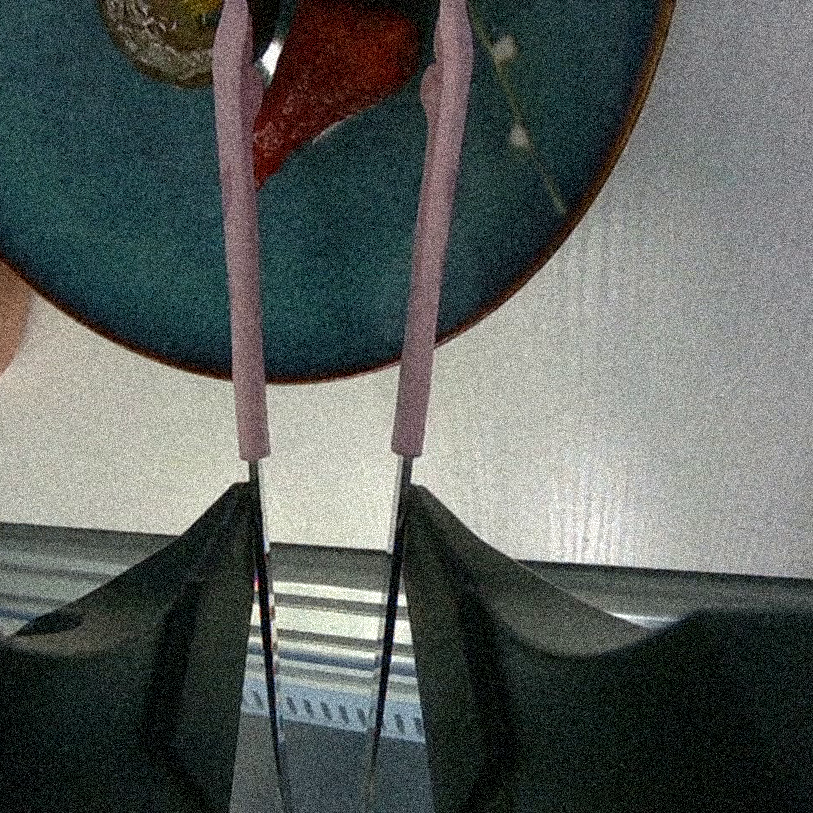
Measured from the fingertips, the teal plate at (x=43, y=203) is 14.1 cm away.
